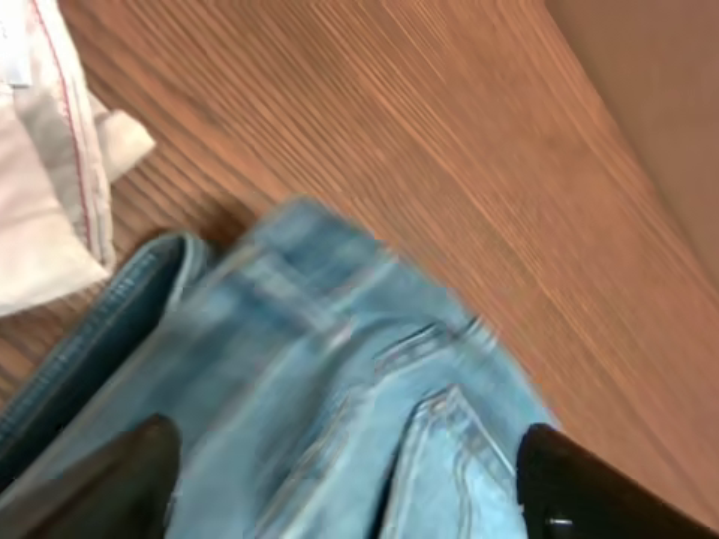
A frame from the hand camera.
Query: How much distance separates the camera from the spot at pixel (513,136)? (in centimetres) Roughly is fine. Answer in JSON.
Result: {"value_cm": 32}
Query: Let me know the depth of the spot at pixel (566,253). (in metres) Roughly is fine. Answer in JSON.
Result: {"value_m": 0.34}
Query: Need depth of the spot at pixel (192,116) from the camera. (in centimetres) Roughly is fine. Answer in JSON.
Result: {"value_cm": 21}
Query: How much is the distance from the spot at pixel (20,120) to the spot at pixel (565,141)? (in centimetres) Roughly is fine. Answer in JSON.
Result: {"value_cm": 33}
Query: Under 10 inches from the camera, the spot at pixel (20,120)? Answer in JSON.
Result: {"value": true}
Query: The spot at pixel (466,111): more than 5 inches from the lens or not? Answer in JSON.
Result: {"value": true}
